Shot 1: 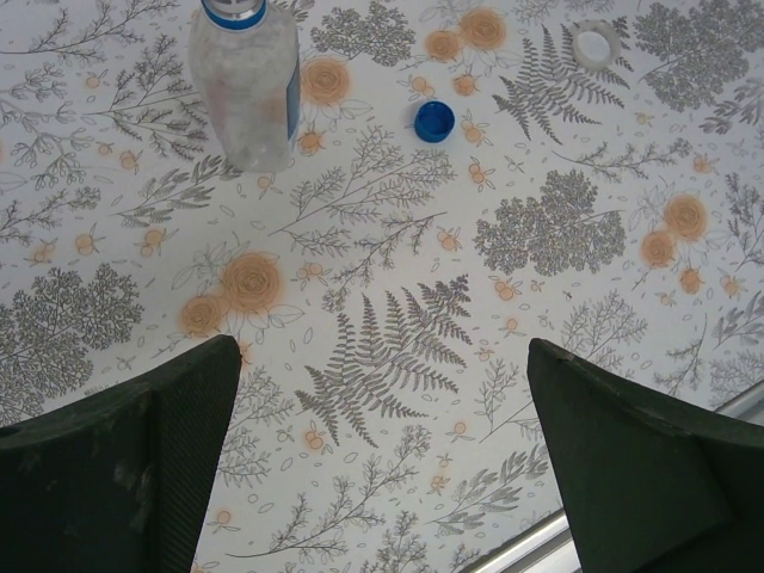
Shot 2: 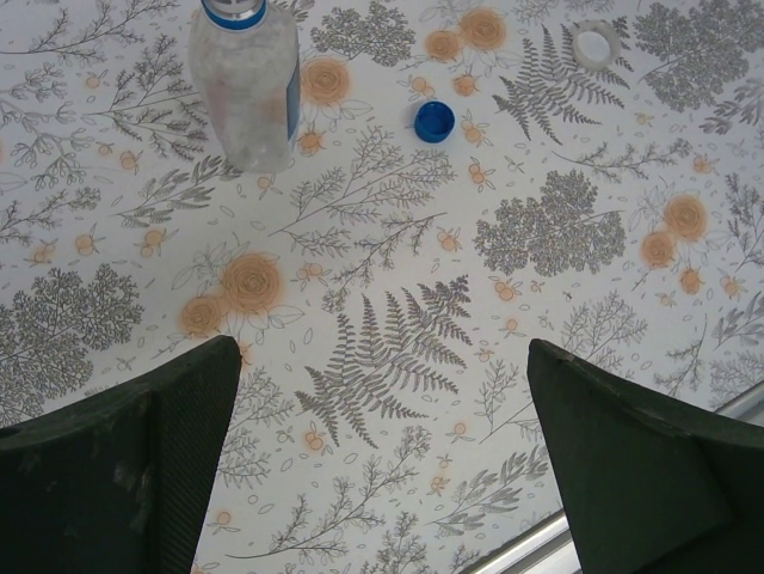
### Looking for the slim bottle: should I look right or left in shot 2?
Left.

